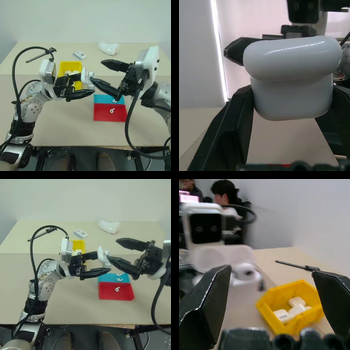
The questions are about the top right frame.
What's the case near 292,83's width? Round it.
5 cm.
